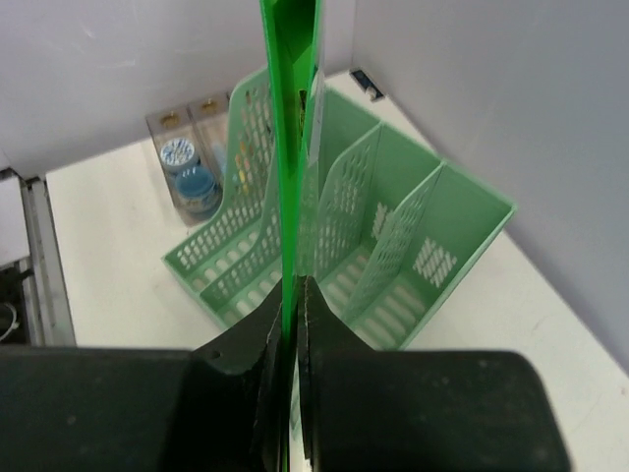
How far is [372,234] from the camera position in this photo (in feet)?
1.926

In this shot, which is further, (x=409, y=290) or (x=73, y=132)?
(x=73, y=132)

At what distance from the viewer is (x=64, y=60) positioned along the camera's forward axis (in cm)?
62.1

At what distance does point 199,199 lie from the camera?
62.6 cm

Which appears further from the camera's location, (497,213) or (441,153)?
(441,153)

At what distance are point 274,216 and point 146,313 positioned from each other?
0.257m

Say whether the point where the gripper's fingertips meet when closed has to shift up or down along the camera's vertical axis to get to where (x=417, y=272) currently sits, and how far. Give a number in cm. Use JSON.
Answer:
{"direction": "down", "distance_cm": 2.9}

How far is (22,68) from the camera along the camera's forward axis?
604mm

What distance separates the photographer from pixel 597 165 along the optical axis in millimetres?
472

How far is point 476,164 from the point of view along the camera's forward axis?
678 millimetres

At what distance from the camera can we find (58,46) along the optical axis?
0.603 meters

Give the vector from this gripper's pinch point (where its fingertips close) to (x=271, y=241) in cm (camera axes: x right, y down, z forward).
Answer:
(-5.9, -1.7, 43.2)

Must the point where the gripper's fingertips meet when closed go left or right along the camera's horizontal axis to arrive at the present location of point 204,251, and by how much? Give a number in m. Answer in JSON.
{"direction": "left", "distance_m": 0.168}

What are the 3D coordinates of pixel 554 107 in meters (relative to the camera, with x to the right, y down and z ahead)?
(0.311, -0.173, 0.493)

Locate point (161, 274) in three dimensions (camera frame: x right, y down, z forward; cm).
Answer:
(-25.0, 5.4, 62.6)

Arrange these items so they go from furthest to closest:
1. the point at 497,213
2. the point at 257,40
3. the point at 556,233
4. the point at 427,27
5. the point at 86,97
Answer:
1. the point at 257,40
2. the point at 86,97
3. the point at 427,27
4. the point at 556,233
5. the point at 497,213

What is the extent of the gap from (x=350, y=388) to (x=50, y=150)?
889mm

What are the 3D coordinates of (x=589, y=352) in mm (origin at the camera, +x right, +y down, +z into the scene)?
(402, 162, 558)

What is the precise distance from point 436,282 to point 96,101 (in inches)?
26.44

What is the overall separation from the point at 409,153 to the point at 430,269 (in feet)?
0.633

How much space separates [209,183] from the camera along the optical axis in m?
0.630

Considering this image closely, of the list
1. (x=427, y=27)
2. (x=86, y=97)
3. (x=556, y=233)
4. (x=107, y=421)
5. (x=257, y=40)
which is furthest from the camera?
(x=257, y=40)

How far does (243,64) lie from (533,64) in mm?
528

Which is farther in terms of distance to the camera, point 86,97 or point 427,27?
point 86,97

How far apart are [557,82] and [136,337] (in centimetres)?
67.5

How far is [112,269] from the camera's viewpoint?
0.632m

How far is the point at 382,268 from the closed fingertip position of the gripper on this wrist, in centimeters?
35.4
